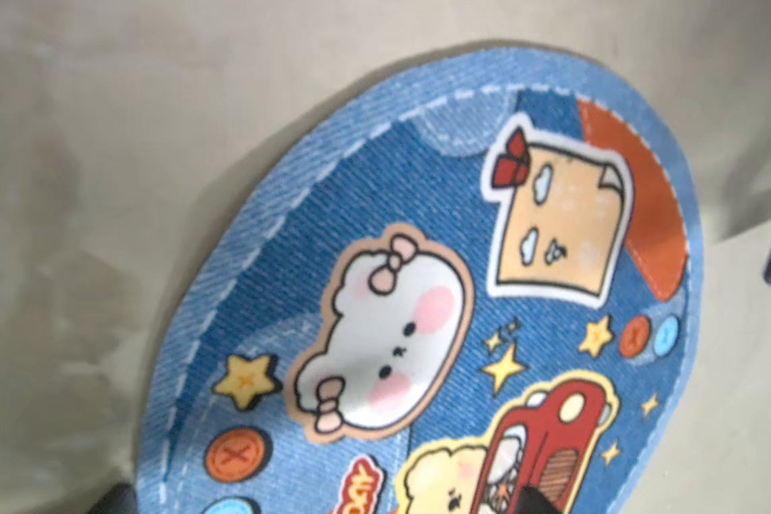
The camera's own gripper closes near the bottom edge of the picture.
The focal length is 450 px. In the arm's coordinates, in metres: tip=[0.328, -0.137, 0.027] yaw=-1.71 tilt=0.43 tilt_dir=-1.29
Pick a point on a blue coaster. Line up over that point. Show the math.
Blue coaster: pixel (431, 342)
Where the gripper would land: (324, 472)
Offset right in the image ≈ 0.028 m
Offset up in the image ≈ 0.027 m
Image right, in the arm's axes = (cos(yaw), sin(yaw)) = (cos(-1.71), sin(-1.71)) = (-0.139, -0.990)
Image up, in the arm's axes = (-sin(yaw), cos(yaw)) = (0.990, -0.139)
Move = offset right · image right + offset up · image up = 0.028 · (-0.139, -0.990) + 0.027 · (0.990, -0.139) = (0.023, -0.031) m
Goal = tip + move = (0.328, -0.137) + (0.023, -0.031) = (0.351, -0.168) m
Length of the move = √(0.023² + (-0.031)²) = 0.039 m
Lined up before moving (within 0.02 m)? 0.039 ≥ 0.02, so no
